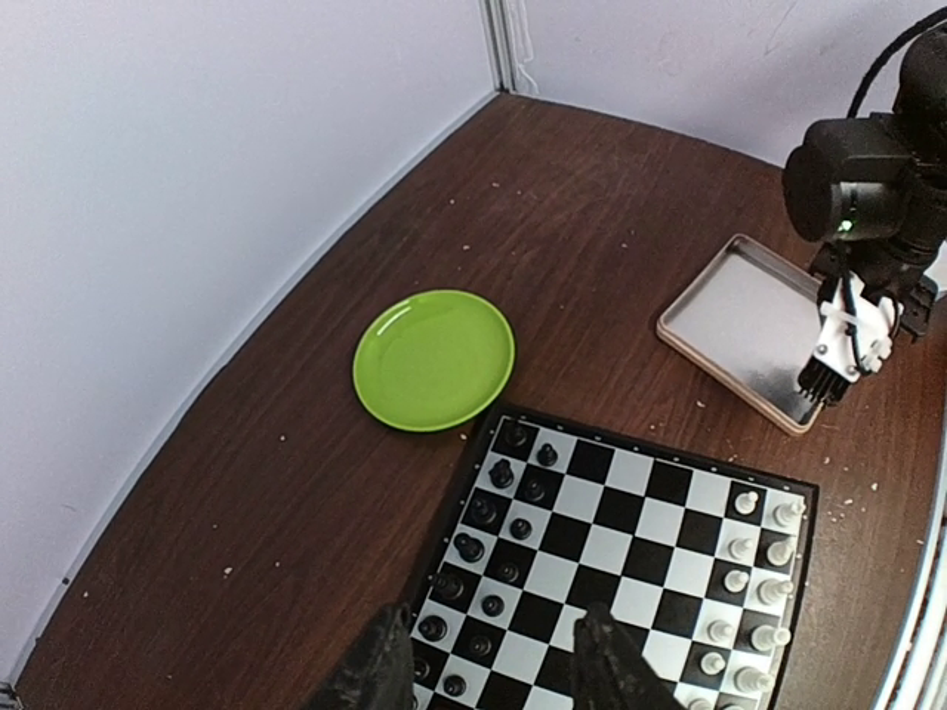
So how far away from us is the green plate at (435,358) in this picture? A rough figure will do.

Roughly 18 inches.

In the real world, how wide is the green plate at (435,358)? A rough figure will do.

Roughly 6 inches.

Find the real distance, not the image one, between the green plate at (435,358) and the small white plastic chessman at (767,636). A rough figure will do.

Roughly 14 inches.

